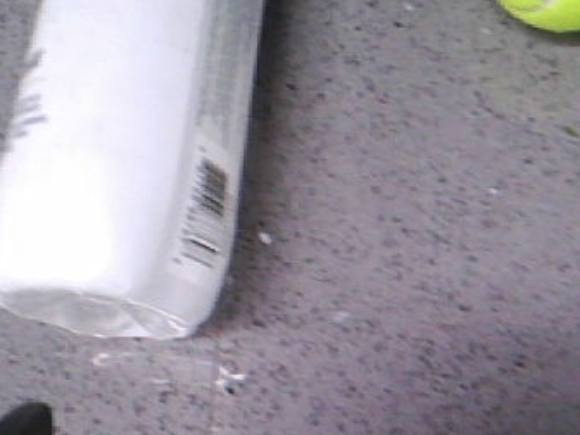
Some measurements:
Check which of point (254,52) and point (180,118) is farther from the camera.
Point (254,52)

Estimate how far point (277,133) lies from point (423,6) in the physical scene. [mm]
79 mm

From the camera's point of view, is point (301,161) or point (166,35) farther away?
Point (301,161)

